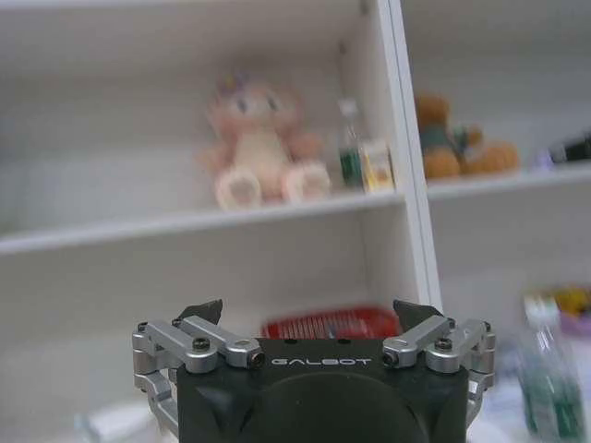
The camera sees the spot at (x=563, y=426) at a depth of 0.394 m.
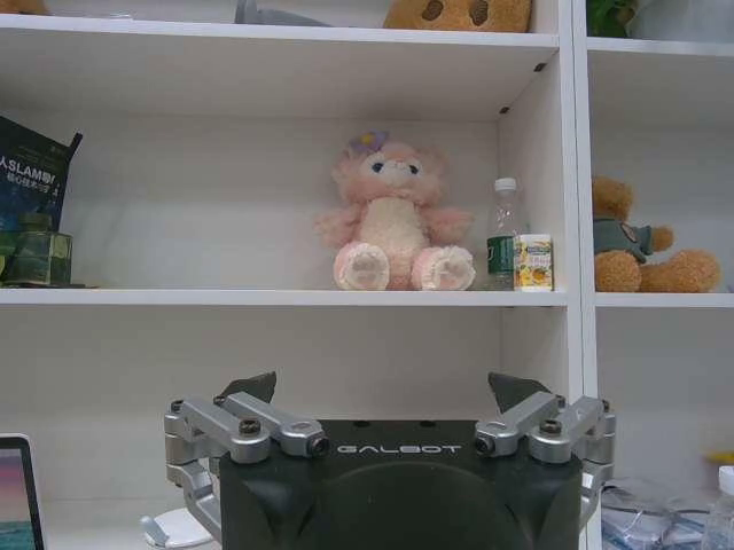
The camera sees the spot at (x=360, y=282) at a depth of 0.576 m.
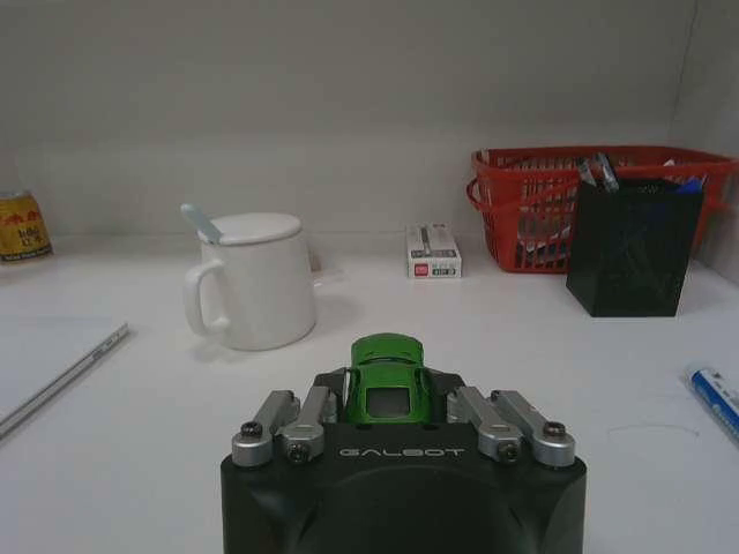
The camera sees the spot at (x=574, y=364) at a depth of 0.330 m.
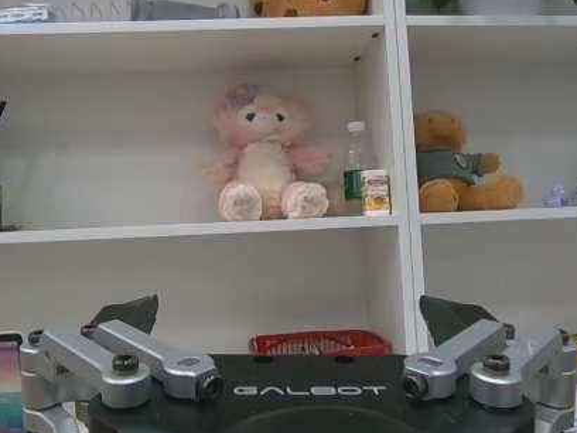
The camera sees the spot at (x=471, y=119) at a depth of 1.221 m.
